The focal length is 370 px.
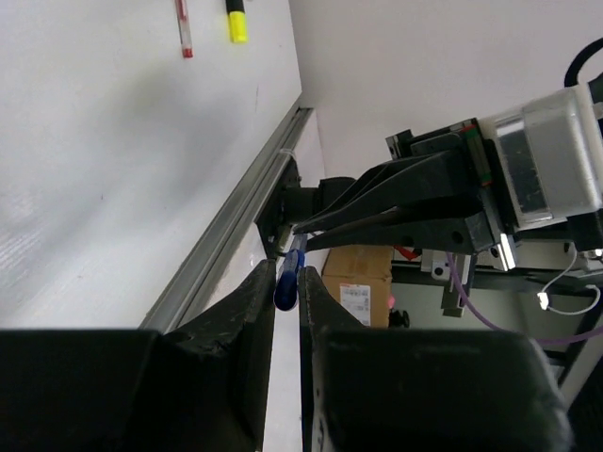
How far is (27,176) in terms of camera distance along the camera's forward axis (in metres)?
0.22

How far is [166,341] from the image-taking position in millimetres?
41

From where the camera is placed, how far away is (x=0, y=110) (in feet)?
0.66

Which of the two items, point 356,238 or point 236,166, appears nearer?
point 356,238

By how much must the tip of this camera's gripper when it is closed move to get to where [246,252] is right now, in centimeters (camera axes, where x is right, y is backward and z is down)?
(-6.8, -35.1, 1.5)

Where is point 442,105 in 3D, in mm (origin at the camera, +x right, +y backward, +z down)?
(282, -736, -247)

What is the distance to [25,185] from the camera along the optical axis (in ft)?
0.71

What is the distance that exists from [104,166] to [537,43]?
71.4 centimetres

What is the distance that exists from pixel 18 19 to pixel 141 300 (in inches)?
8.33

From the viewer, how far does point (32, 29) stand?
0.22 metres

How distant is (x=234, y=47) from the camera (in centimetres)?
45.8

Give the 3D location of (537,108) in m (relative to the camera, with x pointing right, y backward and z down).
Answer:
(0.084, -0.130, -0.043)

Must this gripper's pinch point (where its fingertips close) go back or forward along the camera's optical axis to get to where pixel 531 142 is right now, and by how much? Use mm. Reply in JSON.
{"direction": "back", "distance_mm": 20}

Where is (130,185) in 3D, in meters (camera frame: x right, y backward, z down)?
(-0.138, -0.297, -0.035)

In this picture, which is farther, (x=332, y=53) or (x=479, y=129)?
(x=332, y=53)

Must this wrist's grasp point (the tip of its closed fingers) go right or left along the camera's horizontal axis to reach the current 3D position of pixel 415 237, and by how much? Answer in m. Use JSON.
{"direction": "right", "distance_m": 0.071}

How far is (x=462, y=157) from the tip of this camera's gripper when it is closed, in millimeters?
104

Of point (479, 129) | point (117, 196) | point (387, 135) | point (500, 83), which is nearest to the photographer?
point (479, 129)

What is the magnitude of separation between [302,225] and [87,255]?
0.506 ft

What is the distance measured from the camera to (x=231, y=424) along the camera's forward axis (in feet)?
0.23

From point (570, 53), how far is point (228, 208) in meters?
0.64

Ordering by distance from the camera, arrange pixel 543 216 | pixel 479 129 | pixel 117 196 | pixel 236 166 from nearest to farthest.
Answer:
pixel 543 216 < pixel 479 129 < pixel 117 196 < pixel 236 166

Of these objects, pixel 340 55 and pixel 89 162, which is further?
pixel 340 55

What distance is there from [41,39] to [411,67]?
640 mm

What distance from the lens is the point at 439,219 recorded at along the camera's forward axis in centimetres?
19.6

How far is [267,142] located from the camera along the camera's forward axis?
58.7 cm

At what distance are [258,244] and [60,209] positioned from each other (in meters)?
0.32
